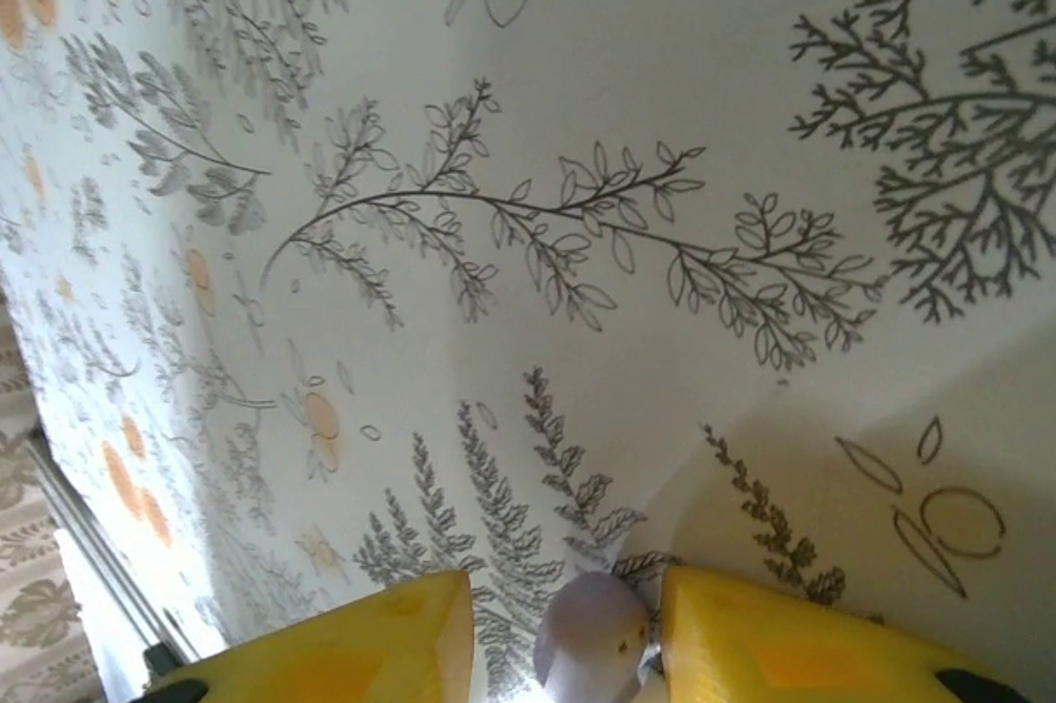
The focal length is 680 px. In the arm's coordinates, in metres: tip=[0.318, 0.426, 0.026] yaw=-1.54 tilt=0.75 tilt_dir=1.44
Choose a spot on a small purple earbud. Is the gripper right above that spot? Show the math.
Small purple earbud: at (589, 639)
Spot straight below the gripper: (579, 592)
Gap right in the image ≈ 0.004 m
Gap up in the image ≈ -0.004 m
Image right, in the arm's axes = (cos(yaw), sin(yaw)) = (cos(-1.54), sin(-1.54)) = (0.031, -1.000)
Image up, in the arm's axes = (-sin(yaw), cos(yaw)) = (1.000, 0.031)
Move = gap right · image right + gap up · image up = 0.004 · (0.031, -1.000) + (-0.004) · (1.000, 0.031) = (-0.004, -0.004) m
New position = tip + move = (0.318, 0.426) + (-0.004, -0.004) = (0.314, 0.422) m
Length of the move = √((-0.004)² + (-0.004)²) = 0.006 m
Lined up (within 0.02 m)? 0.006 < 0.02, so yes
